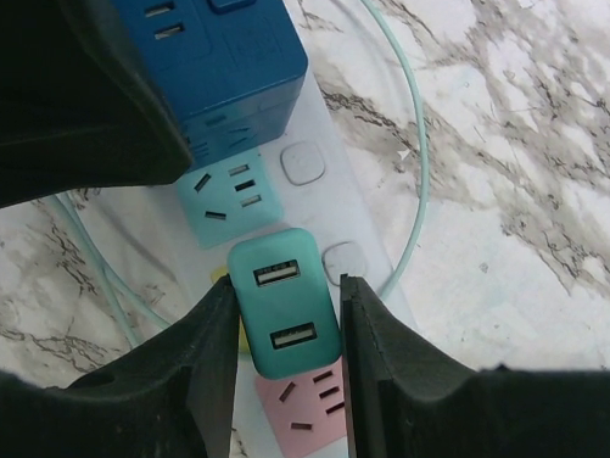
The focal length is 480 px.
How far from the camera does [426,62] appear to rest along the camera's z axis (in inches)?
9.00

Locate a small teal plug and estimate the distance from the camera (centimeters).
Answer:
(284, 310), 13.2 centimeters

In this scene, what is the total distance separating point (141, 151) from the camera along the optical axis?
109 millimetres

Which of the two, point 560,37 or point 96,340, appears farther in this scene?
point 560,37

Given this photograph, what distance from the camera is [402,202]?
22.0cm

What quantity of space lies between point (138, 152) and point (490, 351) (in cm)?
18.2

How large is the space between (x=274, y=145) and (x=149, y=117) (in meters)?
0.108

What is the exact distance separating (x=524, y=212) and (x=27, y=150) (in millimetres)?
210

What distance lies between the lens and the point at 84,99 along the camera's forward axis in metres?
0.083

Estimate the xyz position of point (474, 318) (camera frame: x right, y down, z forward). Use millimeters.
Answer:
(79, 42, 220)

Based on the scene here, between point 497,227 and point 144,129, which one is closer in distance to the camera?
point 144,129

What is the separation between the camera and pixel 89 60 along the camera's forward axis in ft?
0.232

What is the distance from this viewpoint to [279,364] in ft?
0.435

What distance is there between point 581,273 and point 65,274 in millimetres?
237

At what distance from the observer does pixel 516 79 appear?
0.771 ft

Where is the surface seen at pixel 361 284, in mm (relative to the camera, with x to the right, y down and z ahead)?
(16, 15, 134)

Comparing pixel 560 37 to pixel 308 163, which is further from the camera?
pixel 560 37

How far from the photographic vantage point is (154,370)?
0.080 m
